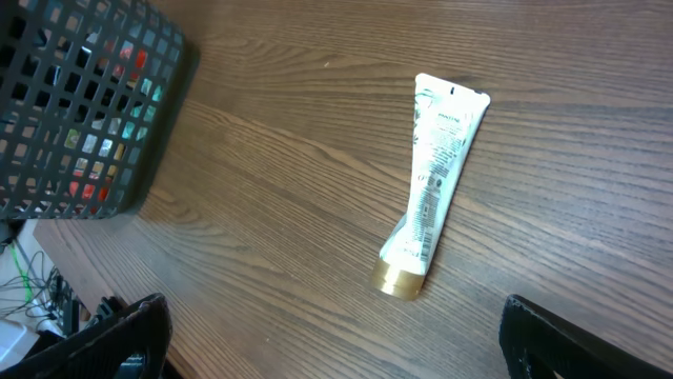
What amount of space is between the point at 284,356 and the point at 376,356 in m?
0.117

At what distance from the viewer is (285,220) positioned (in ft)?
1.429

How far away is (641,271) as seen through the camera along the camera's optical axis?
257mm

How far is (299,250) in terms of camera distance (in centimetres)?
41.5

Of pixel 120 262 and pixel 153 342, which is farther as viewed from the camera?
pixel 120 262

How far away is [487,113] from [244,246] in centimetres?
33.7

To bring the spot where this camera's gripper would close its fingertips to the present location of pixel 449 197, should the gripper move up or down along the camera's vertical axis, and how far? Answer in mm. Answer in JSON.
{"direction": "up", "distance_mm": 26}

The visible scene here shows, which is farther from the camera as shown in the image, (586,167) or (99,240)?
(99,240)

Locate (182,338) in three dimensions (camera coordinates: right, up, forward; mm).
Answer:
(-216, -215, 484)

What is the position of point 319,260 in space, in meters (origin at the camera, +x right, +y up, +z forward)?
(-0.017, -0.084, 0.399)

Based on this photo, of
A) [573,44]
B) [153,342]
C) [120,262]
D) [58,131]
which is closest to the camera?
[153,342]

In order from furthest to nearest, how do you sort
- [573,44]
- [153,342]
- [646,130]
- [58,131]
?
[58,131] → [573,44] → [646,130] → [153,342]

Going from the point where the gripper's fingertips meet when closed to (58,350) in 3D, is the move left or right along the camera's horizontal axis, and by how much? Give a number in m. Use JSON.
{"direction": "left", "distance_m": 0.051}

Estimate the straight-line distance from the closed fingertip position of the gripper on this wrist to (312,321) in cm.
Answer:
31.5

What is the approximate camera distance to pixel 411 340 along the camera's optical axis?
1.079 feet

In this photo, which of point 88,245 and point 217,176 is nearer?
point 217,176

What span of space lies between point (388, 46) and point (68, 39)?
1.324 feet

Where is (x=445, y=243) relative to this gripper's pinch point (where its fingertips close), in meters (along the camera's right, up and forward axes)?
(0.110, -0.019, 0.238)

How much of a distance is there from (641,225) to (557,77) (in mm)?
145

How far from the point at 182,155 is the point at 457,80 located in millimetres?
445

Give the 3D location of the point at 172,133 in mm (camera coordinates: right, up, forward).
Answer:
(-283, 97, 599)

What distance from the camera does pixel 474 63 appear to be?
0.355 metres

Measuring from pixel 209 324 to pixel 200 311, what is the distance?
27 mm

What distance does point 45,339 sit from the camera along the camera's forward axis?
0.393 m

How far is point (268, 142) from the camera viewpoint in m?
0.478

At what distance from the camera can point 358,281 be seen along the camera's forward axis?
14.53 inches

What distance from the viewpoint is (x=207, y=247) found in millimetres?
496
